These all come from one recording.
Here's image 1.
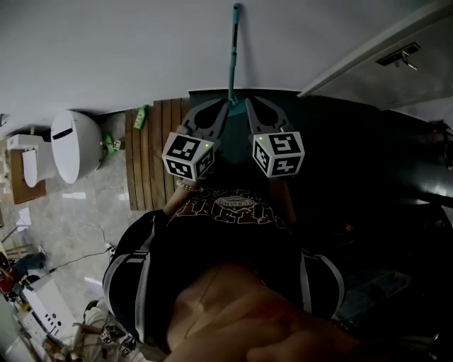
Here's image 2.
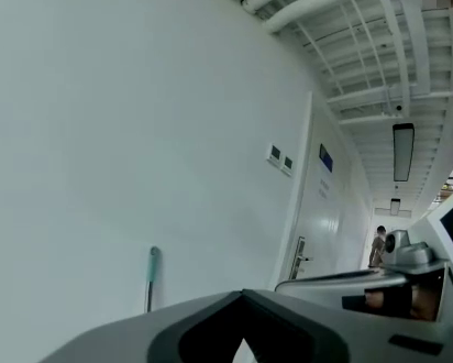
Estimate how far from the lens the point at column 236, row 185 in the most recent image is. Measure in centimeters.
It's 63.0 centimeters away.
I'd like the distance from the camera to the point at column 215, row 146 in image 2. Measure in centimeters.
Maybe 58.3 centimeters.
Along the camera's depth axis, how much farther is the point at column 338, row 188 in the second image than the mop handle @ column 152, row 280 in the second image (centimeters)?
Depth difference is 97.5 centimeters.
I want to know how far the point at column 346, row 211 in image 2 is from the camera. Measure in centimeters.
About 158.1 centimeters from the camera.
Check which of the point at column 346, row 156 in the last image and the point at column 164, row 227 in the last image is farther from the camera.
The point at column 346, row 156 in the last image is further away.
